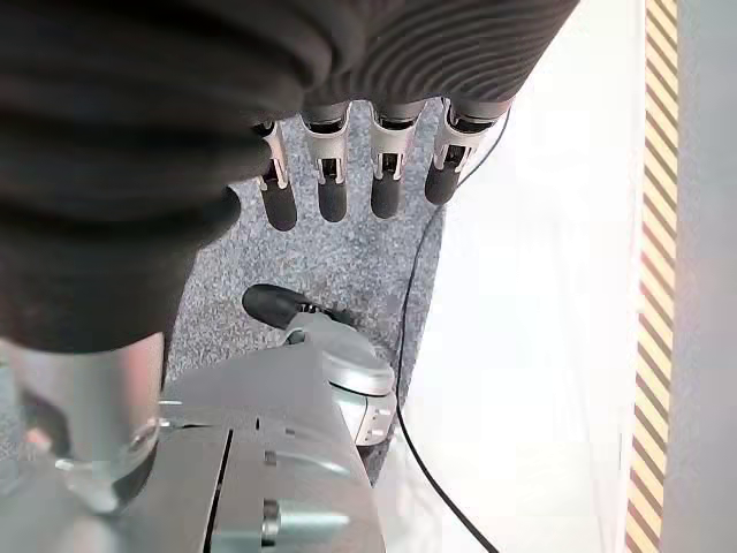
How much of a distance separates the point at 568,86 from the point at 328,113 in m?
0.90

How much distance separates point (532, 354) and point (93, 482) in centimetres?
77.2

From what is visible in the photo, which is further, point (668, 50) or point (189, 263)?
point (668, 50)

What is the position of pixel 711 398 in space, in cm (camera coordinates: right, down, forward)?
(77.8, 22.7, 79.3)

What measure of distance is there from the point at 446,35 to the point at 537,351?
2.501 feet

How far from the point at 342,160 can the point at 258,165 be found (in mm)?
89

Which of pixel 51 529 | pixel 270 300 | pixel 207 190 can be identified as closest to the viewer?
pixel 207 190

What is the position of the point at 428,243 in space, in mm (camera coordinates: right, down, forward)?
(147, -95, 699)

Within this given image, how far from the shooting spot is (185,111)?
0.162ft

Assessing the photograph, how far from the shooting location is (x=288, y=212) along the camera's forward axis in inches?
6.82

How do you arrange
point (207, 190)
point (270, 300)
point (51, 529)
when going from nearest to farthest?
point (207, 190) < point (51, 529) < point (270, 300)

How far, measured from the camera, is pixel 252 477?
0.367ft

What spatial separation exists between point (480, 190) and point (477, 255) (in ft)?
0.43

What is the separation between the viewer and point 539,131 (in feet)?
2.50

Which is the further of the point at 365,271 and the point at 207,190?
the point at 365,271

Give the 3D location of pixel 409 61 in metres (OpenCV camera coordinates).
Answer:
(0.012, -0.048, 0.077)

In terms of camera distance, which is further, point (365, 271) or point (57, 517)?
point (365, 271)

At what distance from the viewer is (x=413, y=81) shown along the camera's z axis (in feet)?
0.28

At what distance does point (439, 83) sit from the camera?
0.291 feet

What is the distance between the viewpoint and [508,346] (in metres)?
0.72

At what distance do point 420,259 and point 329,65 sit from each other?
64.3 centimetres

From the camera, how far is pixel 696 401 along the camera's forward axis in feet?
2.58

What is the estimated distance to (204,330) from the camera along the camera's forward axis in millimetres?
626
